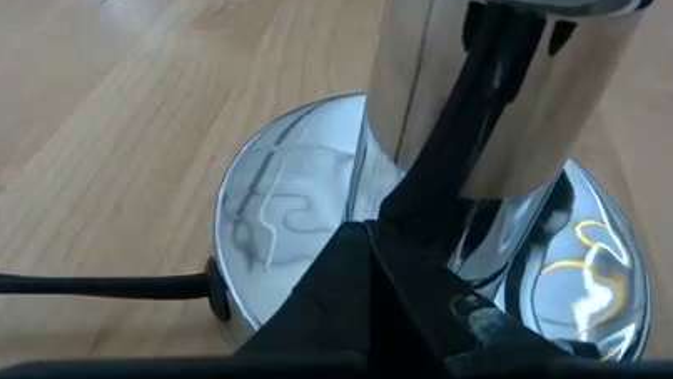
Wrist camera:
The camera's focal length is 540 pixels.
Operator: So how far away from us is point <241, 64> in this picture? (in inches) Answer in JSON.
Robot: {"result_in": 7.7}
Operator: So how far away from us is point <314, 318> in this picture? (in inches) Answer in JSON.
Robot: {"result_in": 2.7}
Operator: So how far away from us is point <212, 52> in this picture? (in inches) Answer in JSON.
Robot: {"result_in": 7.8}
